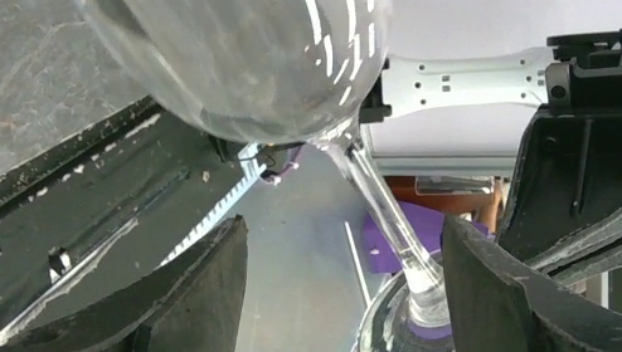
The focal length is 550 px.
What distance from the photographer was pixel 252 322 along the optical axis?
2.007 feet

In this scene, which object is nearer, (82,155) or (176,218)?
(82,155)

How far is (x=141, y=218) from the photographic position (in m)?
0.460

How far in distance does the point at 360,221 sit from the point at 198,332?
0.809 metres

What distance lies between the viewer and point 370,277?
0.934 metres

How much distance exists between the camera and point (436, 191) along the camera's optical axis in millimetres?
944

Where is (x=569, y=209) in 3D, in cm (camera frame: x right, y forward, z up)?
(9.2, 18.7, -1.2)

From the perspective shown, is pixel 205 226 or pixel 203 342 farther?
pixel 205 226

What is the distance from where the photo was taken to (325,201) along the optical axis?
30.63 inches

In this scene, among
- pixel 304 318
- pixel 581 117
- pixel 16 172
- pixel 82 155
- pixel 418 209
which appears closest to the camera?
pixel 581 117

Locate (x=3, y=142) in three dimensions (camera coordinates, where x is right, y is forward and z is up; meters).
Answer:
(-0.193, 0.356, 0.021)

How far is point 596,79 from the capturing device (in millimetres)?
209

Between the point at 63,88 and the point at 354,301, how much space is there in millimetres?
603

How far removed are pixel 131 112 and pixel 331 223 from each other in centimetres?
40.4

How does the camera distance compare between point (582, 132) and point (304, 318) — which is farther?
point (304, 318)

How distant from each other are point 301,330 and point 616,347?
0.683 meters

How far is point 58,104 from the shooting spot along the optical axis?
0.391m

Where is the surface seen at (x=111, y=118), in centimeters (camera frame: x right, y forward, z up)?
(-15.4, 43.3, 4.5)

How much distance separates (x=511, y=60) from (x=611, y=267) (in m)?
0.404

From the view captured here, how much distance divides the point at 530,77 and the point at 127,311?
0.526 m

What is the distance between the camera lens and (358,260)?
88.9cm

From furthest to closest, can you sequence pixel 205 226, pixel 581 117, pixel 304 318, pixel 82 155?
pixel 304 318
pixel 205 226
pixel 82 155
pixel 581 117

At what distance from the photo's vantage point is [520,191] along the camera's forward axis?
0.199 meters
